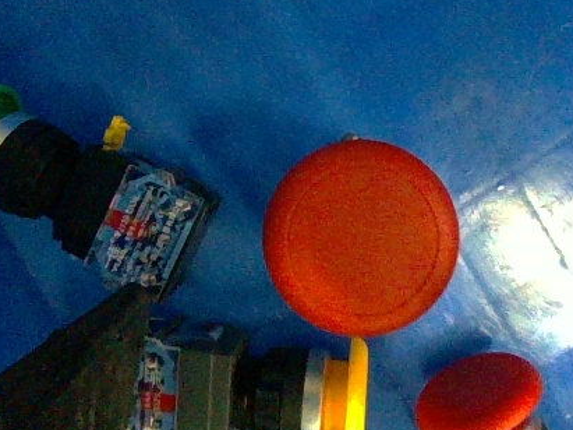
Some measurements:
From the camera, how far is the yellow button at (x=293, y=406)?
154 millimeters.

What lateral and vertical jog brings the TCP onto the line toward the yellow button at (x=293, y=406)?
Left 16 millimeters; down 59 millimeters.

